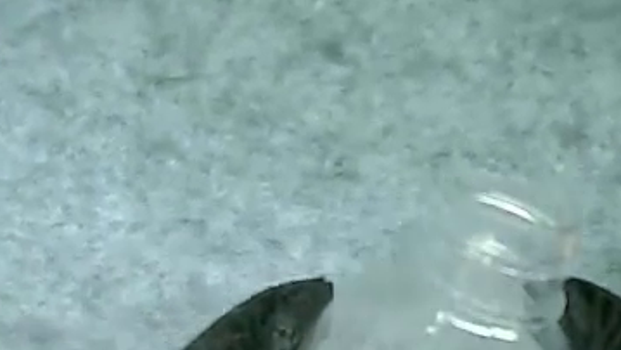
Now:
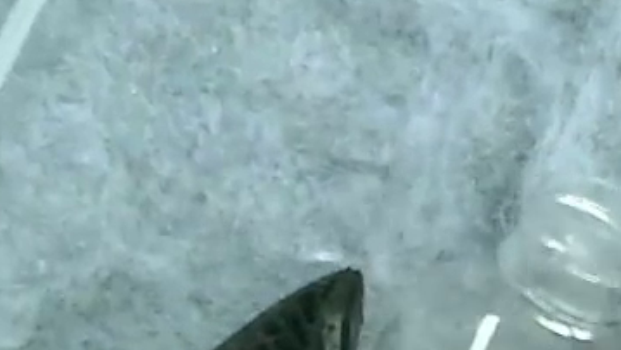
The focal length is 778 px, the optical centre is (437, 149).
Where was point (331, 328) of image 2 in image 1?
on the gripper
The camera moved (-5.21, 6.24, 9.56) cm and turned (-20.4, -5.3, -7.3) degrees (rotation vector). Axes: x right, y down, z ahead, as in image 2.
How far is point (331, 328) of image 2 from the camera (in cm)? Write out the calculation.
Same point in image 1: it moves with the camera, so can't triangulate
Depth ≈ 10.9 cm
